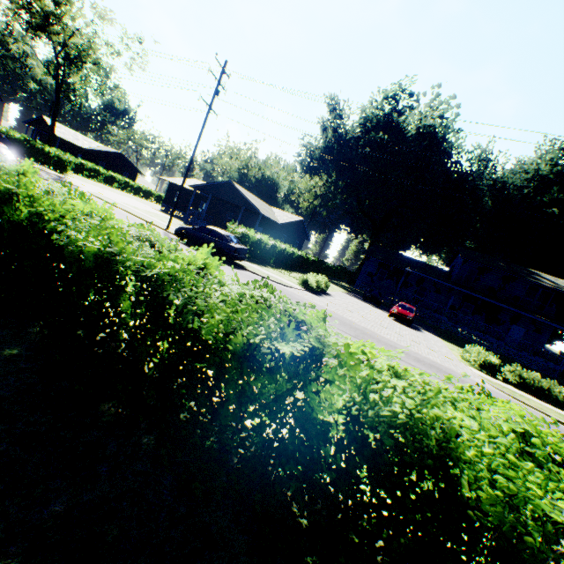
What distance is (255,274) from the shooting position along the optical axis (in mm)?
17141

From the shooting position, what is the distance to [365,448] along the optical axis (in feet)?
6.23

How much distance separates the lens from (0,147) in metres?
13.5

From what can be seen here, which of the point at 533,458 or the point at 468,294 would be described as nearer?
the point at 533,458

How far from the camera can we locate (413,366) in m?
10.6

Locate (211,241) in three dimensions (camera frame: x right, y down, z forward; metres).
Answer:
(-4.35, -2.46, 17.30)

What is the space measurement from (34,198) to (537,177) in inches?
2726

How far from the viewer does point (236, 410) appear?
2268 millimetres

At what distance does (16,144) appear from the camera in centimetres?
3534

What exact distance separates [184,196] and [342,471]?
44.8 metres

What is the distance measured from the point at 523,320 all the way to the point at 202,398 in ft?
126

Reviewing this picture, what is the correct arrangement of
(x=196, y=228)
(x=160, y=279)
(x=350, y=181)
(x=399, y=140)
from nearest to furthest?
(x=160, y=279), (x=196, y=228), (x=399, y=140), (x=350, y=181)

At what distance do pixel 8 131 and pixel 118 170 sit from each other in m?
21.0

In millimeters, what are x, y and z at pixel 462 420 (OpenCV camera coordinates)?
(1393, 1073, 2180)

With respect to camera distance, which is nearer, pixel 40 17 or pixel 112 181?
pixel 40 17

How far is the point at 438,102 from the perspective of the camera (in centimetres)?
4281

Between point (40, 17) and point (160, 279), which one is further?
point (40, 17)

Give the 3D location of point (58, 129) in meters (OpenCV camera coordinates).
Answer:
(-37.63, -25.61, 47.50)

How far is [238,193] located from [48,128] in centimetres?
4110

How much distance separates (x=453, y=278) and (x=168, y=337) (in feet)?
122

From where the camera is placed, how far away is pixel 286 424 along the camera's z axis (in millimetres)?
2680

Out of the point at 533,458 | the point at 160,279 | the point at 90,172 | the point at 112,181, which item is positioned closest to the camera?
the point at 533,458

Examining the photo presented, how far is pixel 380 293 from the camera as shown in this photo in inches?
1282
